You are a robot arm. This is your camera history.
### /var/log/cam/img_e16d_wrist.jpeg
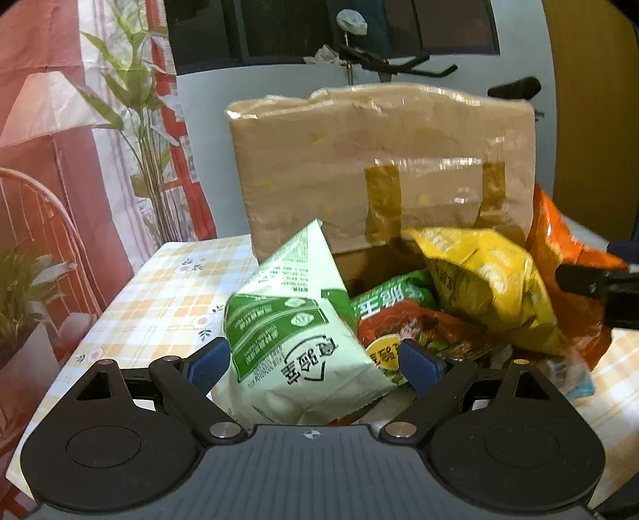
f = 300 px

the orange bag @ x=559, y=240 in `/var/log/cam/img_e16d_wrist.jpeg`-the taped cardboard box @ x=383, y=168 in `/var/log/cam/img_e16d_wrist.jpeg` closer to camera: the orange bag
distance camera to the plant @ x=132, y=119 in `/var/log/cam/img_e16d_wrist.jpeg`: 52 cm
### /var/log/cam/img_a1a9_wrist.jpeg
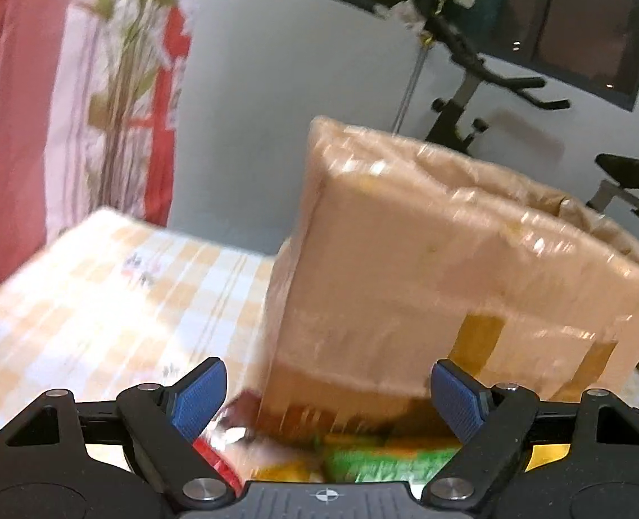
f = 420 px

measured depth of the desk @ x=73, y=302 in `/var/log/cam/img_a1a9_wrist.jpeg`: 38 cm
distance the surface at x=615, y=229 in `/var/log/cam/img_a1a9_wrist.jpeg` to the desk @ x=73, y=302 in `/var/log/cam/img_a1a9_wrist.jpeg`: 54 cm
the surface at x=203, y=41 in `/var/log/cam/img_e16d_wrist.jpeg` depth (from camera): 103 cm
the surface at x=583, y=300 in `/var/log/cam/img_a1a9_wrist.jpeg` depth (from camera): 23 cm
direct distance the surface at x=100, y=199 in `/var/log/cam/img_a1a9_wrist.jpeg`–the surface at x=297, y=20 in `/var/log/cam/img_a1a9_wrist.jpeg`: 90 cm
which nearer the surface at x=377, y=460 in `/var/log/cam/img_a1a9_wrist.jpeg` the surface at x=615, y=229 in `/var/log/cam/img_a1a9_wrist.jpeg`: the surface at x=377, y=460 in `/var/log/cam/img_a1a9_wrist.jpeg`
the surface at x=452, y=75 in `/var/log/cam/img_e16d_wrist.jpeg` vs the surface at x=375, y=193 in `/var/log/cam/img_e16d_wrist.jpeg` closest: the surface at x=375, y=193 in `/var/log/cam/img_e16d_wrist.jpeg`
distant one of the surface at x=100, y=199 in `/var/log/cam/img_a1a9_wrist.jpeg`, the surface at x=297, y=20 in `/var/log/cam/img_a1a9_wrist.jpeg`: the surface at x=297, y=20 in `/var/log/cam/img_a1a9_wrist.jpeg`
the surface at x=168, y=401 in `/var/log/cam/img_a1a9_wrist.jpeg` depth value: 9 cm
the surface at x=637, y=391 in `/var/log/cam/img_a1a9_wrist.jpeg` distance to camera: 48 cm
